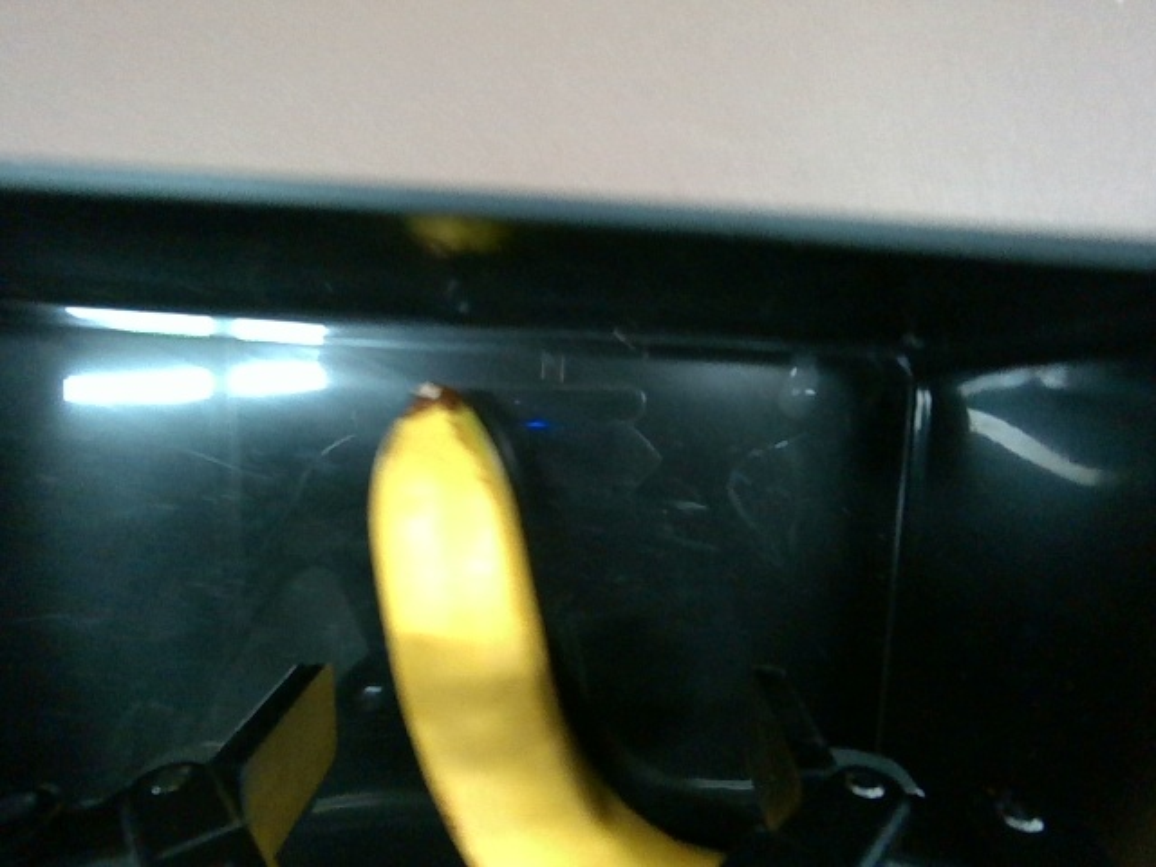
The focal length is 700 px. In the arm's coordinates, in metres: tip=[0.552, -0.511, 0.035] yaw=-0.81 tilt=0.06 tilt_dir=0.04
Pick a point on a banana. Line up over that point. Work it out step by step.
Banana: at (461, 633)
Spot straight below the gripper: (540, 701)
Offset right in the image ≈ -0.018 m
Offset up in the image ≈ 0.019 m
Image right, in the arm's axes = (cos(yaw), sin(yaw)) = (cos(-0.81), sin(-0.81)) = (0.689, -0.724)
Image up, in the arm's axes = (-sin(yaw), cos(yaw)) = (0.724, 0.689)
Move = offset right × image right + offset up × image up = -0.018 × (0.689, -0.724) + 0.019 × (0.724, 0.689) = (0.001, 0.026) m
Goal = tip + move = (0.552, -0.511) + (0.001, 0.026) = (0.553, -0.485) m
Length of the move = √(0.001² + 0.026²) = 0.026 m
Lined up before the move (within 0.02 m)? 0.026 ≥ 0.02, so no
